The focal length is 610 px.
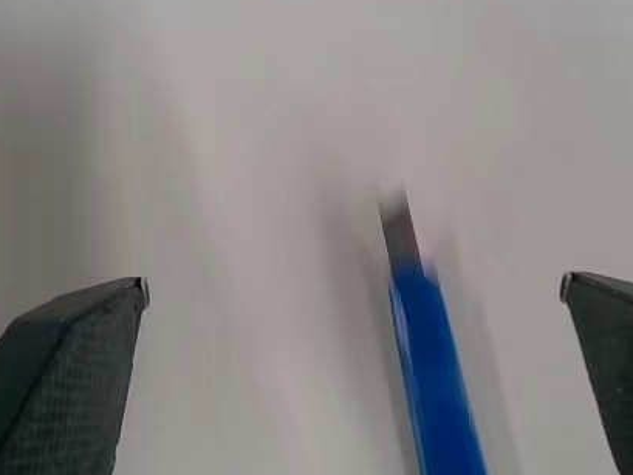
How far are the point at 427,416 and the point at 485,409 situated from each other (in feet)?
0.048

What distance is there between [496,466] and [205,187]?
11.6 centimetres

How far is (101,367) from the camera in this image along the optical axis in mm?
82

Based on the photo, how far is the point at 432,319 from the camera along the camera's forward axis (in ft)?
0.538

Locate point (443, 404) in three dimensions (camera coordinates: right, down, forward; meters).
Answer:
(0.032, 0.042, 0.152)

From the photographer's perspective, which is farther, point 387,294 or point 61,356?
point 387,294

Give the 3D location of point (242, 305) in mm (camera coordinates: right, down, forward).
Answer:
(-21, 19, 172)

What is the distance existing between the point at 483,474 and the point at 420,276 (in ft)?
0.179

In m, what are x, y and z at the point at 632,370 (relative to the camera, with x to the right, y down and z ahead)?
(0.042, 0.018, 0.081)

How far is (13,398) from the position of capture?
0.205ft

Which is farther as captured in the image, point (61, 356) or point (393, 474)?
point (393, 474)

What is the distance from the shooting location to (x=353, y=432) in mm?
153

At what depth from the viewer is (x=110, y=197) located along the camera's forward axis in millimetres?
193

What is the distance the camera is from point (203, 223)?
0.613 ft

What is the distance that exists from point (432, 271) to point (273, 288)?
0.045m

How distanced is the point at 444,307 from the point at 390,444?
4.0cm

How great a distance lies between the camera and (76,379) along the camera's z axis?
2.90 inches

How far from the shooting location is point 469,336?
16.2 cm

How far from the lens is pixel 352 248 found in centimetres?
17.9
